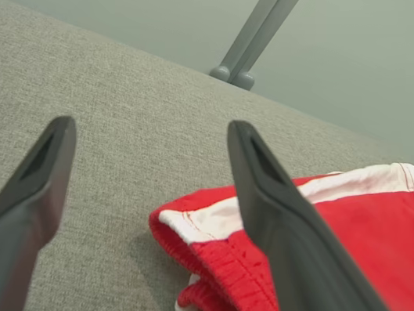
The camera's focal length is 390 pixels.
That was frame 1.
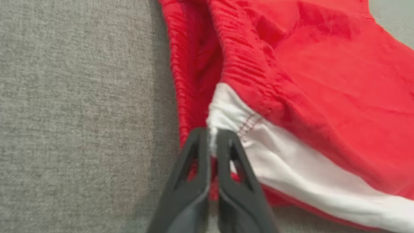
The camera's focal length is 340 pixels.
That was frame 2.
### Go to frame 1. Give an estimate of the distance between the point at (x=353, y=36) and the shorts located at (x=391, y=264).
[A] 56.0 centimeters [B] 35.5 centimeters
[A]

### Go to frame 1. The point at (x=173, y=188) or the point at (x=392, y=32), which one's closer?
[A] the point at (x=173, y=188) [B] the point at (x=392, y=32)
[A]

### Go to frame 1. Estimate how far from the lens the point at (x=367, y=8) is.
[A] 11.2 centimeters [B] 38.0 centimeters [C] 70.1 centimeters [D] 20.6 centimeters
[C]

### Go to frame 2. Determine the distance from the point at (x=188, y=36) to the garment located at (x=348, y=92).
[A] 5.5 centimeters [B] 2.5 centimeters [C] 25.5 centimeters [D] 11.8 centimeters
[D]

